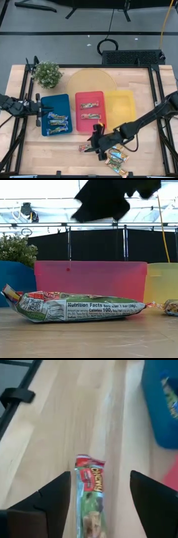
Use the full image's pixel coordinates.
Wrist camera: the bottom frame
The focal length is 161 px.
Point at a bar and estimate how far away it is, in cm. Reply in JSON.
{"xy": [91, 501], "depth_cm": 18.3}
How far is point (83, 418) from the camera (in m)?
0.277
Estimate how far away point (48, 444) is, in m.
0.249
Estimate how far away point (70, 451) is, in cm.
24.2
